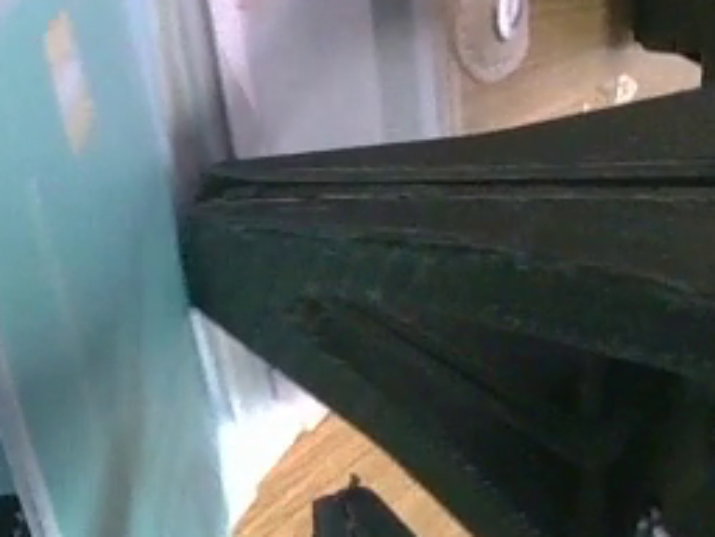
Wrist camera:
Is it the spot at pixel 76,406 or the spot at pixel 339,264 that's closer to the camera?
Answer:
spot at pixel 76,406
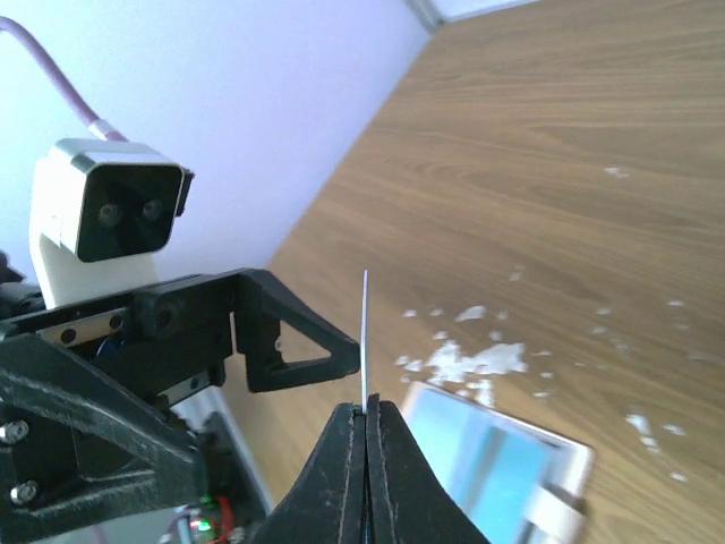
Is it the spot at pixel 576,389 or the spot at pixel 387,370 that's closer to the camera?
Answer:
spot at pixel 576,389
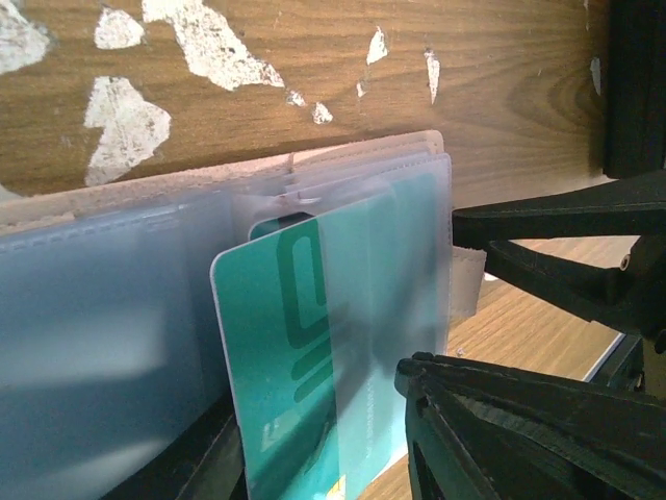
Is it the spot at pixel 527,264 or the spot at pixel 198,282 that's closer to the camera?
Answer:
spot at pixel 198,282
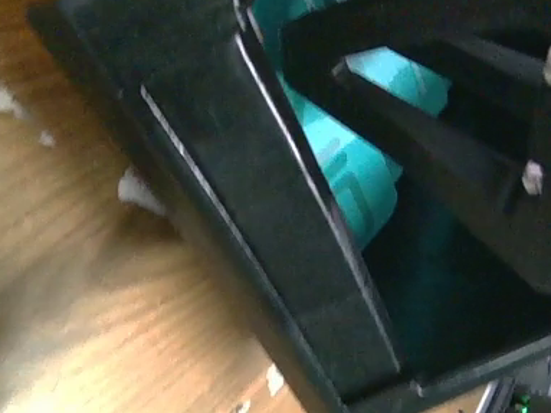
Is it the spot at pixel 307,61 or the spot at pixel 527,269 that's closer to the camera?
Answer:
spot at pixel 527,269
